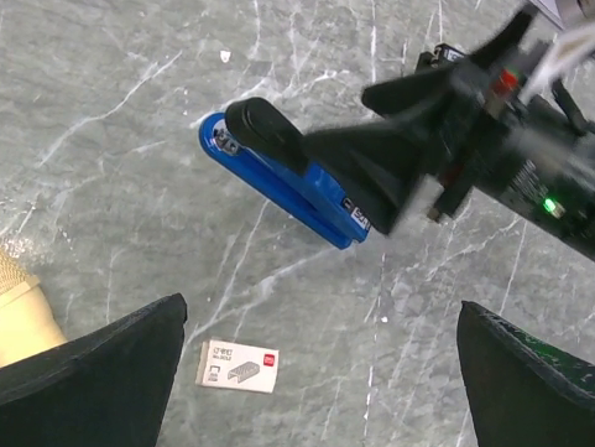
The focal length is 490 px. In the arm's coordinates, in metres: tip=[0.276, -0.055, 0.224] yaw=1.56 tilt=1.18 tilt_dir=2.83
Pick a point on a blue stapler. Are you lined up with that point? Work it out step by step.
Blue stapler: pixel (250, 139)
Spot straight below the gripper: (140, 327)
Gap right in the image ~ 0.045 m
Gap up in the image ~ 0.124 m
Image right, in the arm's axes = (cos(yaw), sin(yaw)) = (cos(1.56), sin(1.56)) = (0.011, 1.000)
Image up, in the arm's axes = (-sin(yaw), cos(yaw)) = (-1.000, 0.011)
Move = gap right * image right + gap up * image up = 0.045 * (0.011, 1.000) + 0.124 * (-1.000, 0.011) = (-0.124, 0.046) m
Goal = tip + move = (0.276, -0.055) + (-0.124, 0.046) = (0.152, -0.009) m
Length of the move = sqrt((-0.124)**2 + 0.046**2) = 0.132 m
Lined up (within 0.02 m)? 0.132 >= 0.02, so no
